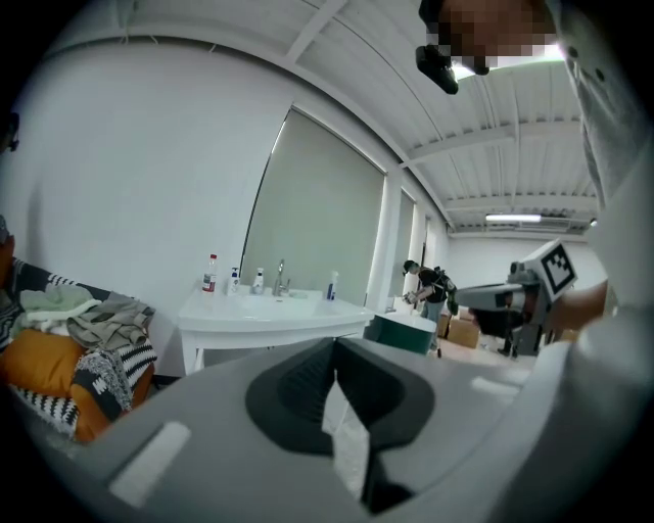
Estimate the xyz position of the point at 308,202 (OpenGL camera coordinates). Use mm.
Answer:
(-197, 544, -1364)

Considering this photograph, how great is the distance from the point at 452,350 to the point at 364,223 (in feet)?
8.119

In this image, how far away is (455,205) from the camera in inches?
103.43

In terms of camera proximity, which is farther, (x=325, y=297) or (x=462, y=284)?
(x=462, y=284)

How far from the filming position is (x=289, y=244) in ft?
4.260

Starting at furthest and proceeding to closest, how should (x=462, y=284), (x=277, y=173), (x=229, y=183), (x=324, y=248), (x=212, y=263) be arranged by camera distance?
(x=462, y=284) → (x=324, y=248) → (x=277, y=173) → (x=229, y=183) → (x=212, y=263)

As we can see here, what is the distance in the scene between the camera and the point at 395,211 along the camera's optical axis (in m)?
1.984

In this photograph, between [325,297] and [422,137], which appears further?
[422,137]

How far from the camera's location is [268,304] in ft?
2.706

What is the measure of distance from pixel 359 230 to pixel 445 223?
3222 mm

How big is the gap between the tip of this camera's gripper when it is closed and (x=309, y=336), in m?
0.698

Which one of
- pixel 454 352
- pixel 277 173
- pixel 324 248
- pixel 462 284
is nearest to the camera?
pixel 277 173

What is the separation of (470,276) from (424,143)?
11.087ft

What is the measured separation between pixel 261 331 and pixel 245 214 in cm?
75.4

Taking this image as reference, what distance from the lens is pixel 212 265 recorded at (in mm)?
695

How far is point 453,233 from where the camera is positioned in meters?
3.532

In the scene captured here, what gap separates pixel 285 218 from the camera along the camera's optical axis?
49.42 inches

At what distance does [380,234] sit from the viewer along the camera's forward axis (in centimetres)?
200.3

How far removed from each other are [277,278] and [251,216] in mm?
533

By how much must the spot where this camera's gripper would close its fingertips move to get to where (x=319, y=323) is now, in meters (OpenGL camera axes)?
(-0.057, -0.244, -0.602)

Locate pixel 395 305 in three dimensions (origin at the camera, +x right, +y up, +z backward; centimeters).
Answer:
(112.5, -75.3, -244.6)

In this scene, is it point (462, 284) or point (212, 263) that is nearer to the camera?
point (212, 263)

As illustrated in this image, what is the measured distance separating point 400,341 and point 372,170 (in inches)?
81.76

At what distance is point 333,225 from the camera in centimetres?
155.9

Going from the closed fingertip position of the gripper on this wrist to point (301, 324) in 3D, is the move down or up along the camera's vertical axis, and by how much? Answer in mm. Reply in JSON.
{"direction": "down", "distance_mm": 226}

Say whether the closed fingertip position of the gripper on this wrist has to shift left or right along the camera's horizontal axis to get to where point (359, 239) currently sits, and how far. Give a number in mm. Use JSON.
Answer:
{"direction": "right", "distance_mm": 343}

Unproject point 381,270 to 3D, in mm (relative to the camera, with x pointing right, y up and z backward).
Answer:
(669, -110, -1921)
